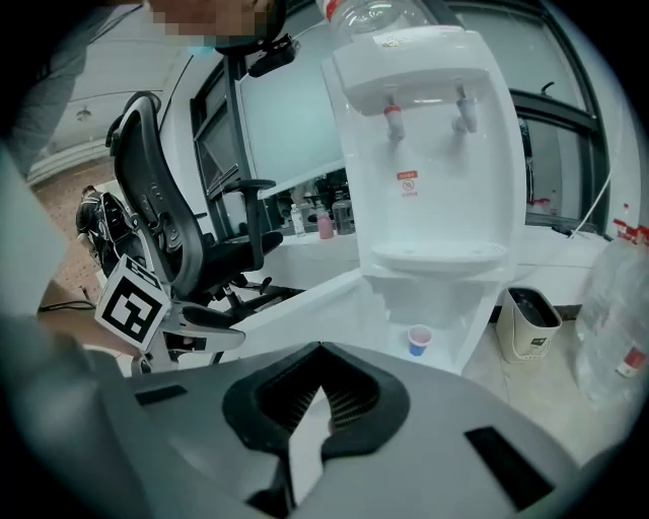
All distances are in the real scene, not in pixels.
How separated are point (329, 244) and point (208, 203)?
171.6cm

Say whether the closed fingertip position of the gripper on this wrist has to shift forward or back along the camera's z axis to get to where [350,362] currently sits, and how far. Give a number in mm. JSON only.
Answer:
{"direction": "back", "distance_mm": 30}

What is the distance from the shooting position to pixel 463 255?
180 mm

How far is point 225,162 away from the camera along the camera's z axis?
4.089 ft

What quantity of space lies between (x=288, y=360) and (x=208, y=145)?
7.410ft

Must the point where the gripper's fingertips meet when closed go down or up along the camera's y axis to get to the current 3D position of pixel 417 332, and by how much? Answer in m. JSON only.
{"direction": "down", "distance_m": 0.159}

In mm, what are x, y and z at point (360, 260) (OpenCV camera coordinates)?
(70, -6, 292)

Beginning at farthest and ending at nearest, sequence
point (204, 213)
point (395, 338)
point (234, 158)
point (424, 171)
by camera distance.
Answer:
point (234, 158) > point (204, 213) > point (395, 338) > point (424, 171)

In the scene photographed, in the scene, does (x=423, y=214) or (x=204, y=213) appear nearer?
(x=423, y=214)

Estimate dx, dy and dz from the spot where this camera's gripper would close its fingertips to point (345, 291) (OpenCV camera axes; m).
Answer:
(0.049, 0.006, 0.202)

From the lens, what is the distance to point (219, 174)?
1357mm

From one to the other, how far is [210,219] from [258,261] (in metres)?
1.568

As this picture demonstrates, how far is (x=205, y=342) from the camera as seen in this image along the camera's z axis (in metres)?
0.149

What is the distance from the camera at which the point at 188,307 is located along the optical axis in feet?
0.578

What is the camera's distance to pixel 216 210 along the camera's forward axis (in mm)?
1572

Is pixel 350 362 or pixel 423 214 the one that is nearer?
pixel 350 362

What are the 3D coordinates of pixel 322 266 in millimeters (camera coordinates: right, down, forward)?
(-8, 16, 755)

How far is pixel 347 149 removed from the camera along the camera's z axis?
0.704ft

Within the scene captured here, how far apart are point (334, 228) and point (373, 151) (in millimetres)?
616

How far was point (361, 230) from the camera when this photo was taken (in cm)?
26.5

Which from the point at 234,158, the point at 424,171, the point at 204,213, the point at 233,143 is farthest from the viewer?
the point at 234,158

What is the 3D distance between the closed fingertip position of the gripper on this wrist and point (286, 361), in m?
0.032

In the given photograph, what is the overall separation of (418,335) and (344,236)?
510 millimetres

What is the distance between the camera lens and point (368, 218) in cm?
25.2

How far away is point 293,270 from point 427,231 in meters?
0.738

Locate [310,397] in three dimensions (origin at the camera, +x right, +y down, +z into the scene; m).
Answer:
(-0.010, 0.102, 0.093)

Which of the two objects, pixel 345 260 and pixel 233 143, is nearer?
pixel 345 260
